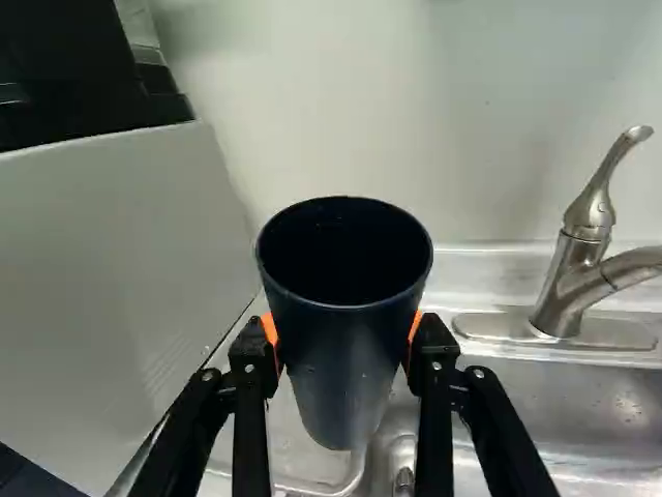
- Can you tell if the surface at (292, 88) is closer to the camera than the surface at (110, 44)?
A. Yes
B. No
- B.
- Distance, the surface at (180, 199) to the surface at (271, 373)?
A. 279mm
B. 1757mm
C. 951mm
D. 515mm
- A.
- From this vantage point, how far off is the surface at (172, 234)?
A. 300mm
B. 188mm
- A.
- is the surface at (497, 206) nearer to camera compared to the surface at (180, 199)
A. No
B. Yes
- A.
